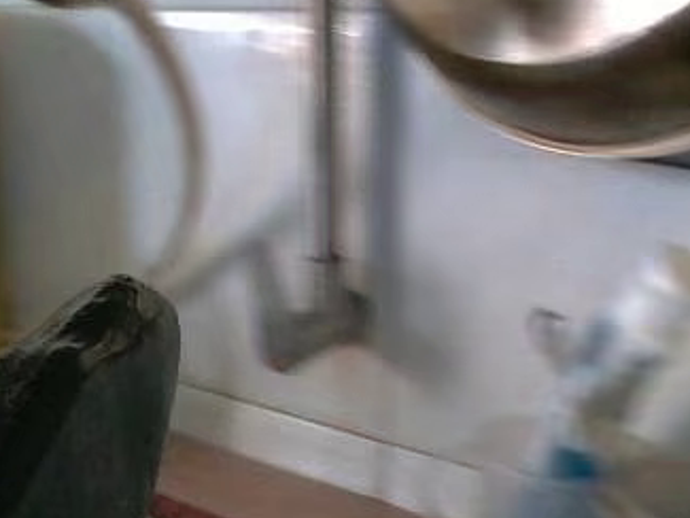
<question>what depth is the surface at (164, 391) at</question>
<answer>about 9.5 centimeters</answer>
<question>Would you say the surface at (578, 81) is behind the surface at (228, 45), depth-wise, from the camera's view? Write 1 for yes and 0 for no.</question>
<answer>0</answer>
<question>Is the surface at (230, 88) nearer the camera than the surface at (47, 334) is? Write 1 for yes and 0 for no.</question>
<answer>0</answer>
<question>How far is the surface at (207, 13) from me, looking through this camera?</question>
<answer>about 49.8 centimeters</answer>
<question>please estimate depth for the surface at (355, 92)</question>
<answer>about 44.7 centimeters</answer>
